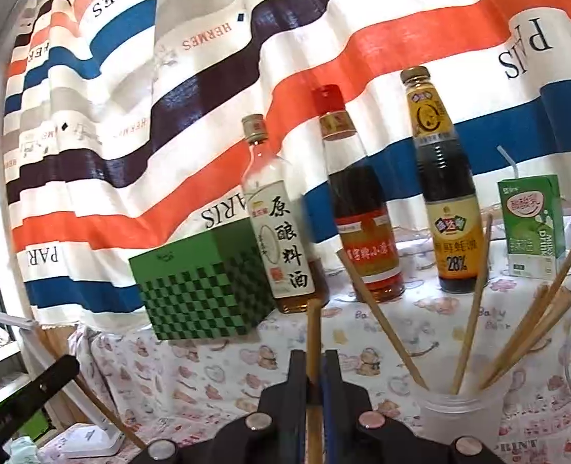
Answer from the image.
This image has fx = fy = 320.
Quick one: depth of the green drink carton at (x=533, y=226) in mm? Answer in a sentence.
Answer:
Seen from the camera, the green drink carton at (x=533, y=226) lies at a depth of 250 mm.
Give the depth of point (x=180, y=311) relative to the camera. In mm, please. Tell me briefly.
Answer:
The camera depth at point (x=180, y=311) is 397 mm.
what's the gap in depth from point (x=226, y=35) to point (x=98, y=81)
In mm, please. Answer in a sentence.
Answer:
The depth of point (x=98, y=81) exceeds that of point (x=226, y=35) by 109 mm.
How much distance lies between point (x=172, y=366) and the green drink carton at (x=533, y=226), point to point in mm? Answer in a sentence.
Answer:
Measured in 3D, the distance from point (x=172, y=366) to the green drink carton at (x=533, y=226) is 535 mm.
is point (x=368, y=176) nearer to camera compared to point (x=265, y=139)
Return a boolean.
Answer:
true
Find the distance between point (x=172, y=366) and the camera. In mm, please. Tell me briefly.
Answer:
The camera depth at point (x=172, y=366) is 454 mm.
how far away is point (x=255, y=204) from the camera in this shot
In mm, please. Tell me briefly.
Answer:
Point (x=255, y=204) has a depth from the camera of 382 mm.
